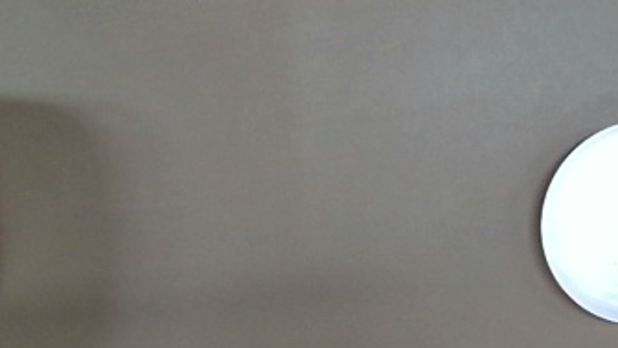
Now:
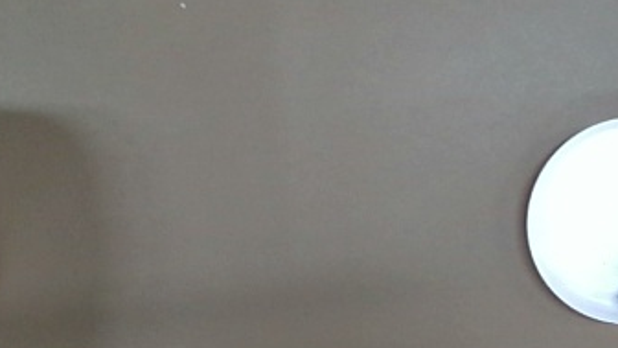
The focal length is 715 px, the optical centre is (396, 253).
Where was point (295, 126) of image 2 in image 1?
[309, 122]
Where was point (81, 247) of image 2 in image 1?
[90, 240]
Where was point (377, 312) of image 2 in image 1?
[389, 310]
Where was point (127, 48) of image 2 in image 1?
[141, 40]
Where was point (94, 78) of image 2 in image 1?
[107, 69]
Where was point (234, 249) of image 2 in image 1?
[245, 245]
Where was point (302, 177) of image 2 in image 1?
[316, 174]
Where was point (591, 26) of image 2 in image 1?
[607, 29]
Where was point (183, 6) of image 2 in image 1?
out of view
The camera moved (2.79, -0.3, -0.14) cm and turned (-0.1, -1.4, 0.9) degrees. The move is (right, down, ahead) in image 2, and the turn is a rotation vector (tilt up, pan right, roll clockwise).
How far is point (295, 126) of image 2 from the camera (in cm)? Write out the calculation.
In image 1: (309, 122)
Lens distortion: small
Corrected for the turn = (309, 122) rotated by (0.1, 1.4, -0.9) degrees = (325, 122)
Parallax in x = 325 − 295 = 30 px
Pixels from centre = 325 − 396 = -71 px
Depth = (focal length × move right − pixels from centre × move ahead) / parallax = (715 × 2.79 − (-71) × (-0.14)) / 30 = (1994.85 − 9.94) / 30 = 1984.91 / 30 = 66.2 cm
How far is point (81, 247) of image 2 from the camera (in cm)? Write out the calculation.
In image 1: (90, 240)
Lens distortion: small
Corrected for the turn = (90, 240) rotated by (0.1, 1.4, -0.9) degrees = (110, 244)
Parallax in x = 110 − 81 = 29 px
Pixels from centre = 110 − 396 = -286 px
Depth = (focal length × move right − pixels from centre × move ahead) / parallax = (715 × 2.79 − (-286) × (-0.14)) / 29 = (1994.85 − 40.04) / 29 = 1954.81 / 29 = 67.4 cm
